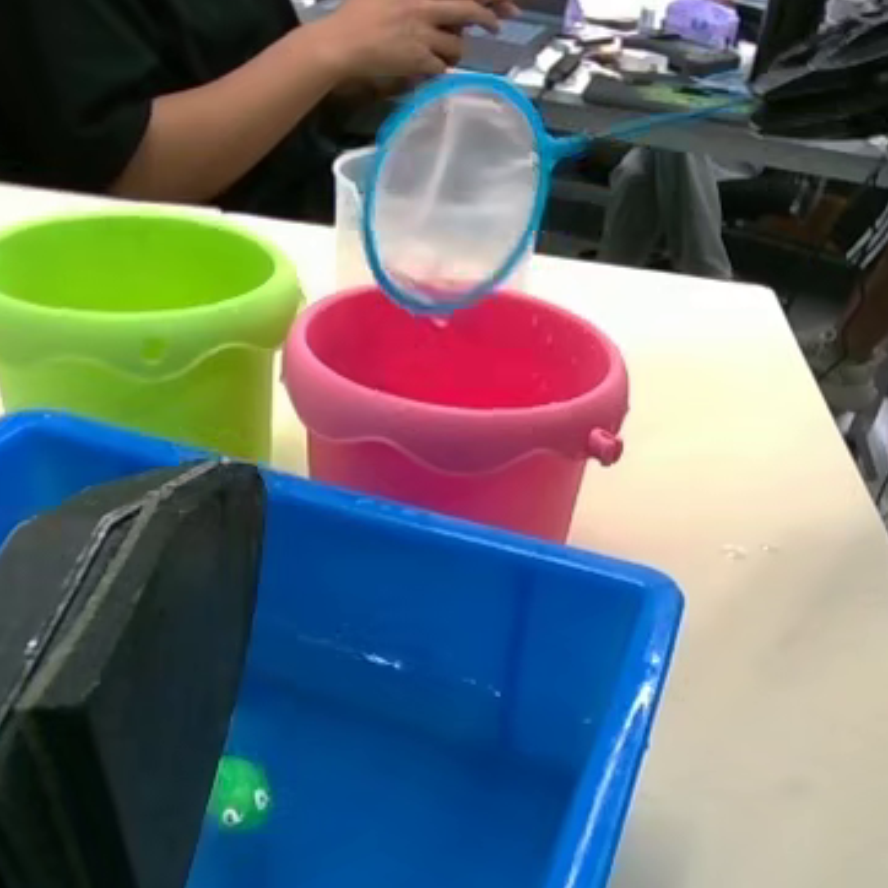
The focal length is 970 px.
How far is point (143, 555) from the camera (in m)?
0.068
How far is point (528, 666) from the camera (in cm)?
25.2
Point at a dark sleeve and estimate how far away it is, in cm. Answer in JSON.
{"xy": [50, 30], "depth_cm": 78.6}
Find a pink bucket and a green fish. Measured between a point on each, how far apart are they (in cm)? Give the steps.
Pink bucket: pixel (474, 415), depth ≈ 27.6 cm
Green fish: pixel (241, 796), depth ≈ 22.6 cm
Offset in the image plane ≈ 10.9 cm
Depth offset = 27.6 − 22.6 = 5.0 cm
Straight-line distance = √(offset in the image plane² + depth offset²) = √(10.9² + 5.0²) = 12.0 cm
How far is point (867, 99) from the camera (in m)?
0.312
